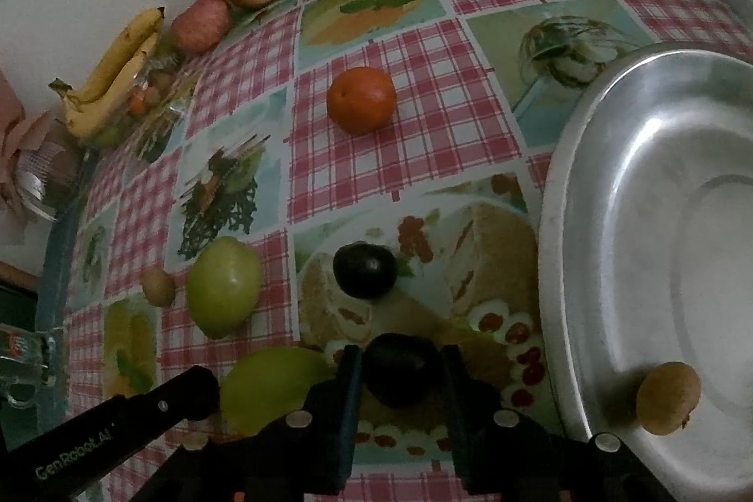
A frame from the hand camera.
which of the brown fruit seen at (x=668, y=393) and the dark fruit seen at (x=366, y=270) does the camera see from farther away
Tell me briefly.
Farther: the dark fruit

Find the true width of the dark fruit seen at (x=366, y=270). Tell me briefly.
1.0 inches wide.

